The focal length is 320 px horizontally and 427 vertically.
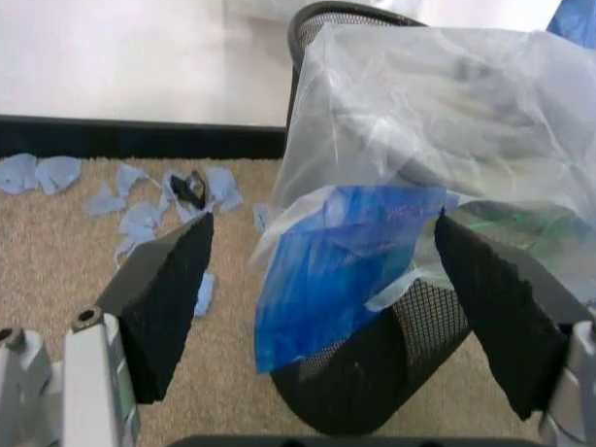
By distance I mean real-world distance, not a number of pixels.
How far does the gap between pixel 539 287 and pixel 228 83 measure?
489 mm

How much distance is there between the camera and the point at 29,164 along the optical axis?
1.463 feet

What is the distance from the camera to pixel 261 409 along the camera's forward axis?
34.7cm

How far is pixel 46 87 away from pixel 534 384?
22.20 inches

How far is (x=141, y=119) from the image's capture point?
0.492 metres

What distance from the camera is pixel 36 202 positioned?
41.9 centimetres

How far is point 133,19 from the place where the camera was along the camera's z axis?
416mm

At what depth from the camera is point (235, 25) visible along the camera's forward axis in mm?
460

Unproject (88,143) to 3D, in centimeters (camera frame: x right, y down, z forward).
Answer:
(-31.7, -9.1, 47.4)

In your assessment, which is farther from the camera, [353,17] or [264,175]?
[264,175]

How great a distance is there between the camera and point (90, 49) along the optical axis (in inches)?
16.55

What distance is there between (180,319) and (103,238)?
384mm

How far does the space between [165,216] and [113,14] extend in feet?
0.681

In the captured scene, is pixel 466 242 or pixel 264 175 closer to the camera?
pixel 466 242

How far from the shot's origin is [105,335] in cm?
7.2

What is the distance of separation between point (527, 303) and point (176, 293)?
0.334ft

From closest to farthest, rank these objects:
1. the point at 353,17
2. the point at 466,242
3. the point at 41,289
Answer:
1. the point at 466,242
2. the point at 353,17
3. the point at 41,289

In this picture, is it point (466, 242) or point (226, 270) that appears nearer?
point (466, 242)

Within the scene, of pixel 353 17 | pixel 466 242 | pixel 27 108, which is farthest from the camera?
pixel 27 108

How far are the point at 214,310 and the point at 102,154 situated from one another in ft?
0.891

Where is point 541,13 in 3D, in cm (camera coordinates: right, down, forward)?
(52.8, -34.1, 68.1)

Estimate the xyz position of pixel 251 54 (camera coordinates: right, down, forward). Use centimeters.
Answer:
(-7.1, -19.7, 49.2)

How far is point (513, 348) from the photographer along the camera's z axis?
90mm
